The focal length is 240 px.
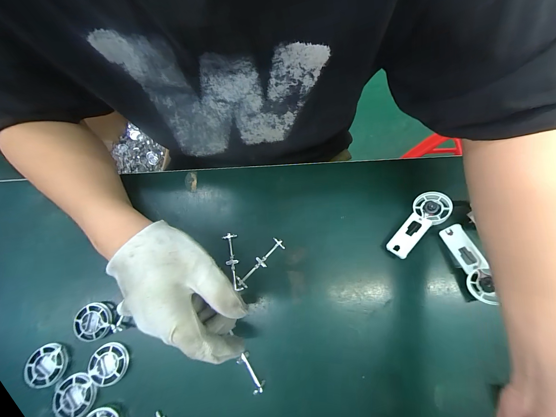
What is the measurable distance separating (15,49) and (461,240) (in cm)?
48.8

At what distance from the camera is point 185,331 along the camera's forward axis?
7.16 inches

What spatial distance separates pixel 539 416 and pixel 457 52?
258 mm

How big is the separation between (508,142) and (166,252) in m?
0.308

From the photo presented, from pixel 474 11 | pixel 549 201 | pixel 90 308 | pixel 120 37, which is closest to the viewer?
pixel 474 11

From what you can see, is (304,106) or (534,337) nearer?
(534,337)

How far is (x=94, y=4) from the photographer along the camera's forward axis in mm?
190

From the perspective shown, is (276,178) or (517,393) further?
(276,178)

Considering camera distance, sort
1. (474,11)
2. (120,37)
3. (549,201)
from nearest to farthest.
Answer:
(474,11) < (549,201) < (120,37)

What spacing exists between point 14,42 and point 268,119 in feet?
0.842

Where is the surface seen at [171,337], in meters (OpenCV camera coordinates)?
(-0.082, 0.099, 0.180)

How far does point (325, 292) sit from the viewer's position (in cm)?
28.2

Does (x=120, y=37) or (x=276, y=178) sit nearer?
(x=120, y=37)

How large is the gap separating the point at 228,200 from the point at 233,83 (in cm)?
15.1

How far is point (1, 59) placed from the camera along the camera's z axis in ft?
0.679

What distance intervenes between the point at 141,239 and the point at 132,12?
18.8 centimetres

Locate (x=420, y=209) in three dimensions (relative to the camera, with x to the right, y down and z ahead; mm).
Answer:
(180, 1, 298)

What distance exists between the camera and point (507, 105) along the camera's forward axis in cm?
19.6

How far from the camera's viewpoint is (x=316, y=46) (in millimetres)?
234

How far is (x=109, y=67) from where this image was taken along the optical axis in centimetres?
24.8

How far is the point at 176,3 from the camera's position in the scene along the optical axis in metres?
0.186

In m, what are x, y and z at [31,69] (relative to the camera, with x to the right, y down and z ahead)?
(-0.232, -0.131, 0.221)

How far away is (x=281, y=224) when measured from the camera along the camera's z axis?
0.304 metres
